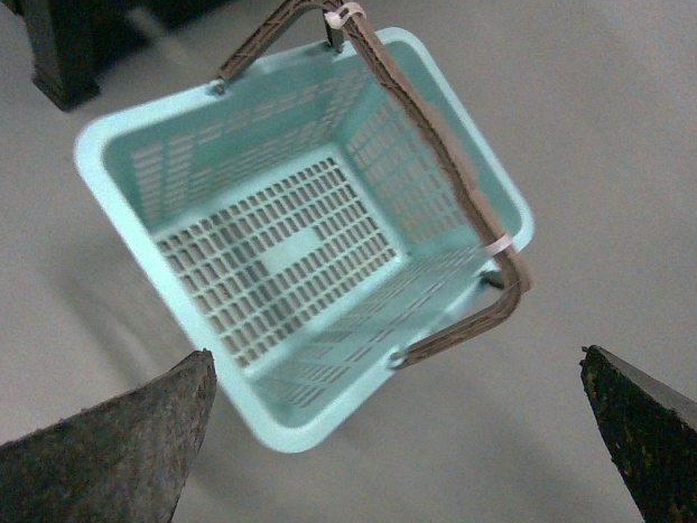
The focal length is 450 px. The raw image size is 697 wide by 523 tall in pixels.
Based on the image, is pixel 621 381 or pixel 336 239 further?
pixel 336 239

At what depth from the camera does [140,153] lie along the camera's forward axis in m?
0.350

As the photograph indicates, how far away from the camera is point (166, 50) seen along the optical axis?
509mm

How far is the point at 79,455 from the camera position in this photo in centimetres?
6.4

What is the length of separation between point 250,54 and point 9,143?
28.4cm

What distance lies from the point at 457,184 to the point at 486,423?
1.374ft

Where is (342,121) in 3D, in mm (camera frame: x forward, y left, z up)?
(591, 8, 184)

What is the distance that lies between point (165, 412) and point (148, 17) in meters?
0.559

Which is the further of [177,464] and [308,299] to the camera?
[308,299]

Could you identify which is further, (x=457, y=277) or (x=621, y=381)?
(x=457, y=277)

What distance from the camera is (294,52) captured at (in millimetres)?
391

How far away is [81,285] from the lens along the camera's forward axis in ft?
1.443

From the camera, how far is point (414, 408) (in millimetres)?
561

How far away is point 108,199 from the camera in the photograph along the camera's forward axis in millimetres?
298

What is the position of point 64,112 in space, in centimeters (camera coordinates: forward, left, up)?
(46.1, 29.4, 15.4)

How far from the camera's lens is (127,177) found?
0.362m

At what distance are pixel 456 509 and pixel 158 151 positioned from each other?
0.530m

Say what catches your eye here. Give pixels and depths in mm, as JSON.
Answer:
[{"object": "basket", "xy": [104, 161], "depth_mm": 313}]
